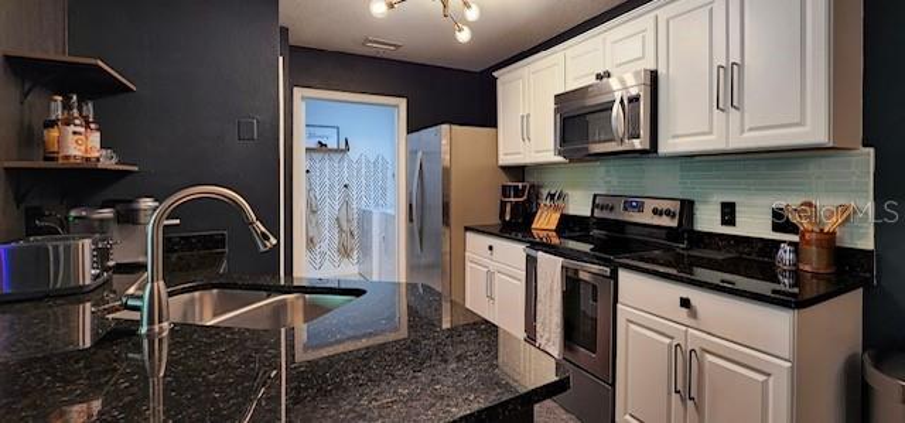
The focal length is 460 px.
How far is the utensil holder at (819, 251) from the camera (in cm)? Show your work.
Edge pixels: (817, 230), (817, 273)
True size: about 15.9 cm
Apparent size = 273 - 230 = 43 px
Distance = focal length * true size / apparent size = 460 * 15.9 / 43 = 170.1 cm
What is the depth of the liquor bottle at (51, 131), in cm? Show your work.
Edge pixels: (55, 95), (50, 160)
True size: about 23.9 cm
Apparent size = sqrt((55 - 50)^2 + (160 - 95)^2) = 65 px
Distance = focal length * true size / apparent size = 460 * 23.9 / 65 = 169.1 cm
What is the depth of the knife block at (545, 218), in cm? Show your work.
Edge pixels: (531, 229), (563, 205)
True size: about 28.3 cm
Apparent size = sqrt((563 - 531)^2 + (229 - 205)^2) = 40 px
Distance = focal length * true size / apparent size = 460 * 28.3 / 40 = 325.4 cm
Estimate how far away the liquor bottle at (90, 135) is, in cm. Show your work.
Edge pixels: (90, 100), (94, 161)
True size: about 24.0 cm
Apparent size = sqrt((94 - 90)^2 + (161 - 100)^2) = 61 px
Distance = focal length * true size / apparent size = 460 * 24.0 / 61 = 181.0 cm
